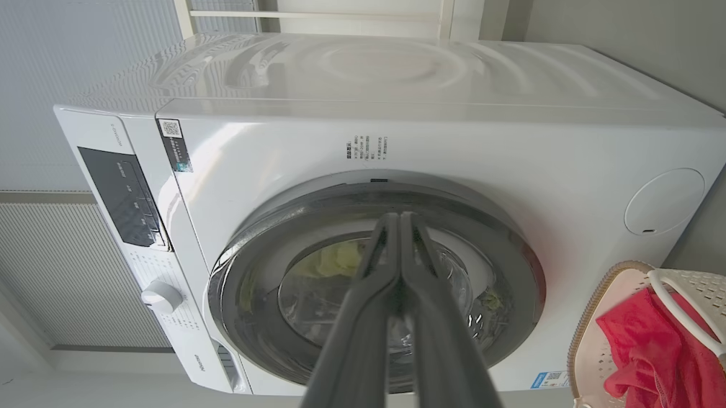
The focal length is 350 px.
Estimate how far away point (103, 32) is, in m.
0.94
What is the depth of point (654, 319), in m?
0.42
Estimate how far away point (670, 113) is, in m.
0.38
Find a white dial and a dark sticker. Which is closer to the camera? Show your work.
White dial: at (160, 295), depth ≈ 48.6 cm
Dark sticker: at (170, 128), depth ≈ 35.6 cm
Depths: 35.6 < 48.6
Closer: dark sticker
